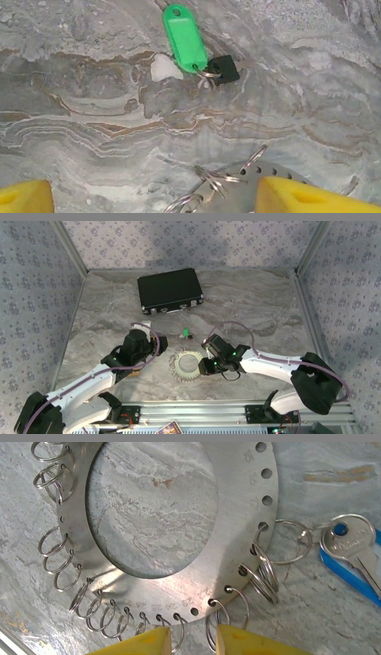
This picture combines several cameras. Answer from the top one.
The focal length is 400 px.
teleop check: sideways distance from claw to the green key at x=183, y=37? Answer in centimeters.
2.0 centimetres to the right
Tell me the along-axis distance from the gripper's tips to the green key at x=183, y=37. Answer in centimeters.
16.8 centimetres
